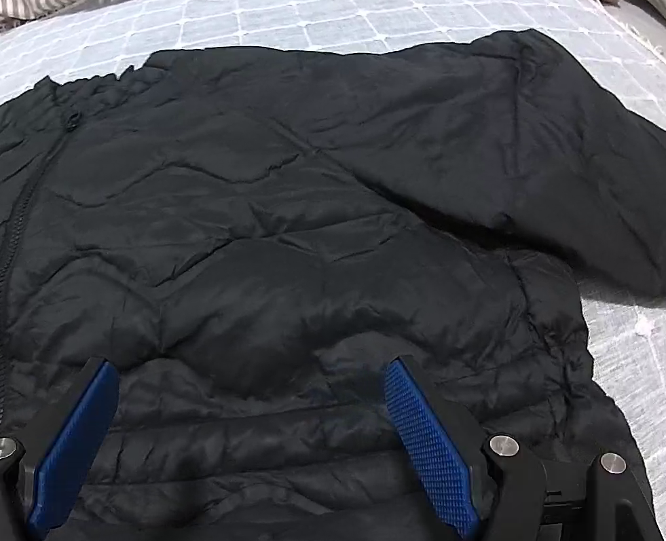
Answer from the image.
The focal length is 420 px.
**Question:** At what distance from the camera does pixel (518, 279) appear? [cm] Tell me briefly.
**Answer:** The distance from the camera to pixel (518, 279) is 20 centimetres.

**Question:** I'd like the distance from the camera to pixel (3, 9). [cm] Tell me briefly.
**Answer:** The camera sees pixel (3, 9) at a depth of 52 centimetres.

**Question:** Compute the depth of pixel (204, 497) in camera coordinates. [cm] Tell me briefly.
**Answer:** Pixel (204, 497) has a depth from the camera of 14 centimetres.

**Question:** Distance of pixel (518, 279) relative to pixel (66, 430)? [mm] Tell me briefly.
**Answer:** In the real scene, pixel (66, 430) and pixel (518, 279) are separated by 197 millimetres, point to point.

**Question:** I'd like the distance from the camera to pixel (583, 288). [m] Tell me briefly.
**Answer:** From where the picture was taken, pixel (583, 288) is about 0.22 metres away.

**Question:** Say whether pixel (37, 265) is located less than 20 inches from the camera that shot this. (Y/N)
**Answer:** Y

